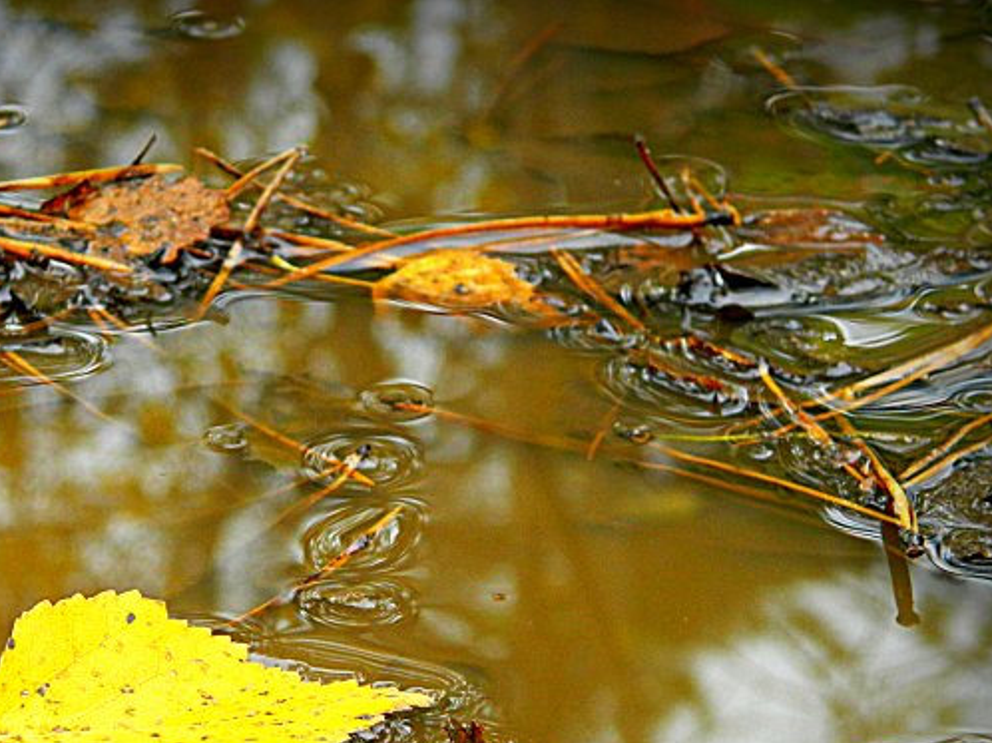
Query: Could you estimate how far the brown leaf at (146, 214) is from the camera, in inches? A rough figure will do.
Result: 12 inches
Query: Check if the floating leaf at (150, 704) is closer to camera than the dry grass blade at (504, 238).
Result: yes
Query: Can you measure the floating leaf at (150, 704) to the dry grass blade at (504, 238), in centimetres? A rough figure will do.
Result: 11 centimetres
